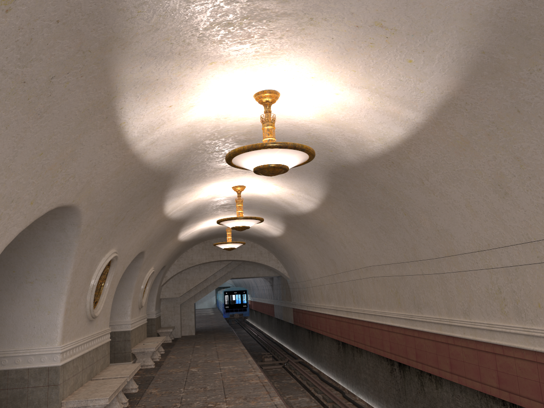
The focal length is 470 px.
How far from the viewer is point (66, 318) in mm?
6543

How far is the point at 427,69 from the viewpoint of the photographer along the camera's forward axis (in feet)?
14.2

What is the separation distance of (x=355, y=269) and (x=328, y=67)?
7.01 m

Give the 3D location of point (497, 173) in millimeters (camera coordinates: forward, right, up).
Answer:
(4956, 2372, 321)

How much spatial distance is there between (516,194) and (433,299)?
3.11 meters

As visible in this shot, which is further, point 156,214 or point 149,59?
point 156,214

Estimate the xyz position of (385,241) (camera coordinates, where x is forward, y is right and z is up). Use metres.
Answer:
(8.63, 2.08, -0.69)

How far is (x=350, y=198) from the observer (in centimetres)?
851

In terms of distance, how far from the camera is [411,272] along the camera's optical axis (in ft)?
26.7

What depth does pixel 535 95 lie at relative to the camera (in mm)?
3877

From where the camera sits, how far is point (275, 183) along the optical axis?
379 inches

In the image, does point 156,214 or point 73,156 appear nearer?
point 73,156

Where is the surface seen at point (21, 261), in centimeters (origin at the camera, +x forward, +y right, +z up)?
(614, -327, -75)

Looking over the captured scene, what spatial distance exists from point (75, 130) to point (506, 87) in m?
3.71

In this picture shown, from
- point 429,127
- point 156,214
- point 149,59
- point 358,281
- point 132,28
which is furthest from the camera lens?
point 358,281

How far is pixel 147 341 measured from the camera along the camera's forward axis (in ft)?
45.1

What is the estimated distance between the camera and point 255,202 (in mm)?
11837

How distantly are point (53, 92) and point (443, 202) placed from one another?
4.80 meters

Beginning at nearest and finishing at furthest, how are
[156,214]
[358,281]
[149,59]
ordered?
1. [149,59]
2. [156,214]
3. [358,281]

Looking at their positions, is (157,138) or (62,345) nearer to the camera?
(157,138)

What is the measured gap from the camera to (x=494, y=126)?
450cm

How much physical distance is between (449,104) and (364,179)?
9.47ft

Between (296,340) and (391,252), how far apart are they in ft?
41.3
